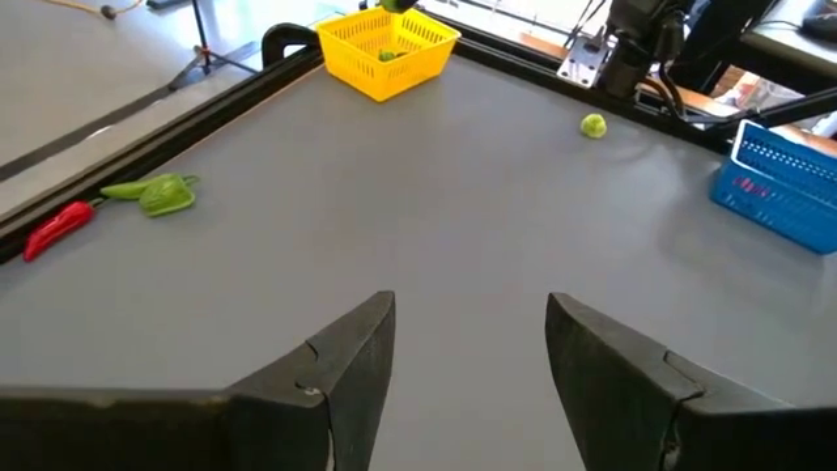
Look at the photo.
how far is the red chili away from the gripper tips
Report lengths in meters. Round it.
The distance separating the red chili from the fingertips is 0.34 m.

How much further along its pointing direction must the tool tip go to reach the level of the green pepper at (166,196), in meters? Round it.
The remaining forward travel before the fingers are even with the green pepper at (166,196) is 0.23 m.

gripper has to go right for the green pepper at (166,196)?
no

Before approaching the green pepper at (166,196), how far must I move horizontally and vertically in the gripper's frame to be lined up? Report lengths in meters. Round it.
The alignment correction needed for the green pepper at (166,196) in the tool frame is 0.21 m left and 0.03 m down.

